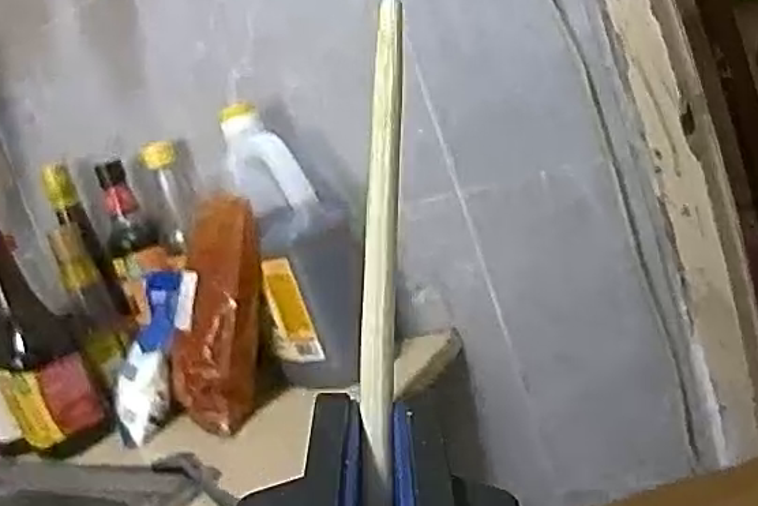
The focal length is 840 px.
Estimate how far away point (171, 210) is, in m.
0.841
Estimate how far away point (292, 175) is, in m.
0.699
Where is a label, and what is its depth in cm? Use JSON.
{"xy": [285, 302], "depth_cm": 69.9}
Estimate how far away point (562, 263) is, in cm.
68.0
